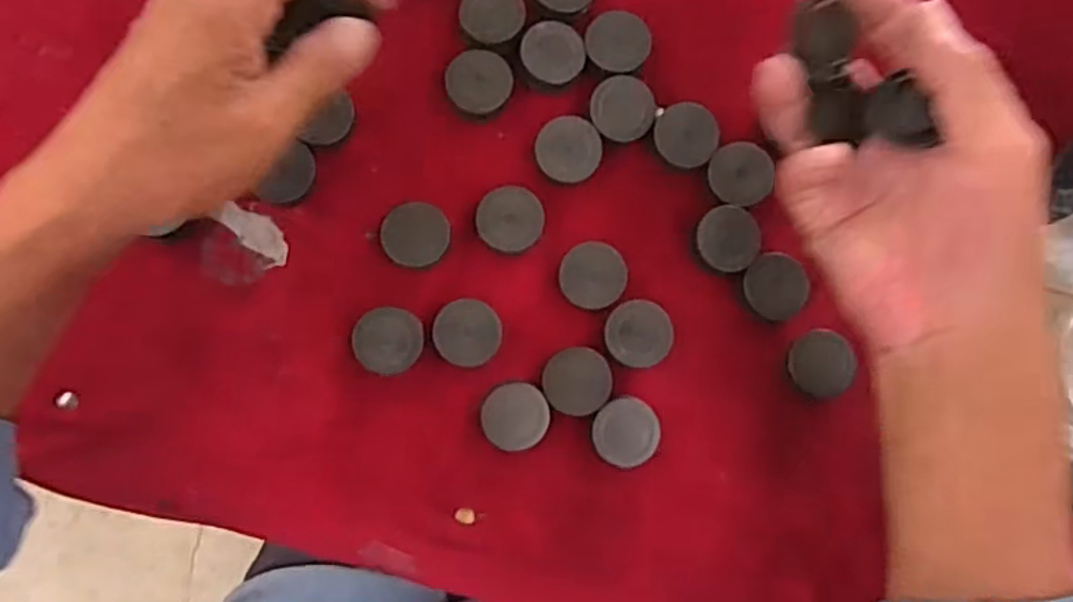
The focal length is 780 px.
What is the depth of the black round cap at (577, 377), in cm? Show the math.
Edges: (541, 382), (613, 382)
Physical span ≈ 3.5 cm
Span in pixels = 613 - 541 = 72 px
Depth = focal length × physical span / span in pixels = 780 × 3.5 / 72 = 37.9 cm
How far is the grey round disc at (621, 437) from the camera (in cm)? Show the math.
Edges: (625, 396), (625, 469)
Physical span ≈ 3.6 cm
Span in pixels = 469 - 396 = 73 px
Depth = focal length × physical span / span in pixels = 780 × 3.6 / 73 = 38.5 cm
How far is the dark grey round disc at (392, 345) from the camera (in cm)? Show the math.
Edges: (350, 341), (424, 341)
Physical span ≈ 3.5 cm
Span in pixels = 424 - 350 = 74 px
Depth = focal length × physical span / span in pixels = 780 × 3.5 / 74 = 36.9 cm
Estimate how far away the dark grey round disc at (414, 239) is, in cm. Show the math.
Edges: (379, 235), (450, 235)
Physical span ≈ 3.5 cm
Span in pixels = 450 - 379 = 71 px
Depth = focal length × physical span / span in pixels = 780 × 3.5 / 71 = 38.5 cm
